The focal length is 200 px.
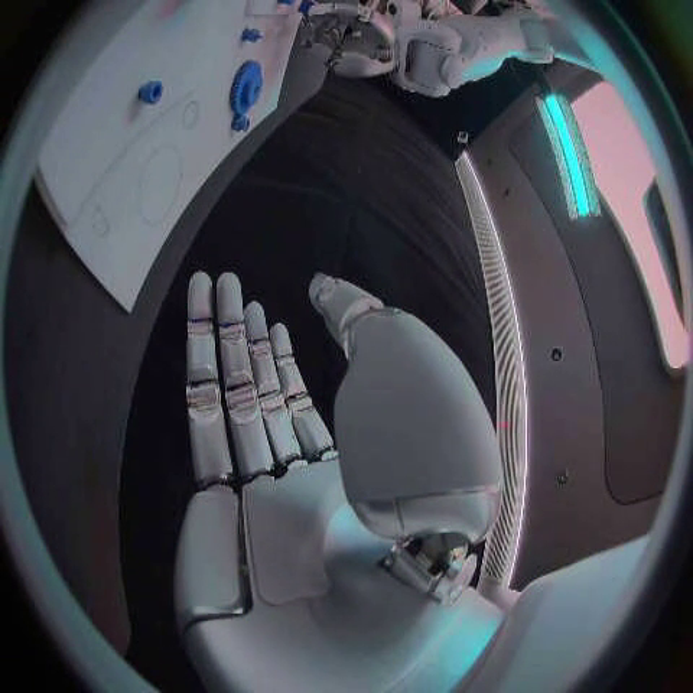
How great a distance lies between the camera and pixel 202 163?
16.2 cm

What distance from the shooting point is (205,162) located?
0.544 ft
